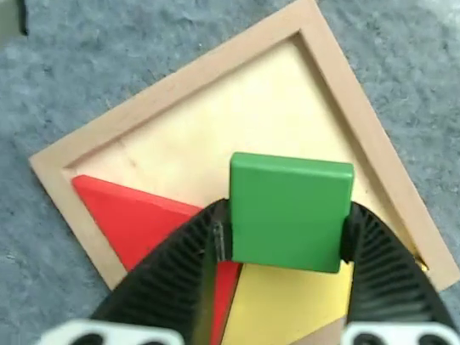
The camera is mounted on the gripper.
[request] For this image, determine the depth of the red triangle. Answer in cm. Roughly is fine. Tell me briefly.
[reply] The distance from the camera to the red triangle is 14 centimeters.
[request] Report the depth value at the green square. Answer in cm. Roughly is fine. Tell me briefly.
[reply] Along the camera's viewing axis, the green square is 11 centimeters out.
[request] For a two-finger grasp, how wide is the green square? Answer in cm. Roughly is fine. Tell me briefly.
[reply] For the green square, the width is 3 centimeters.
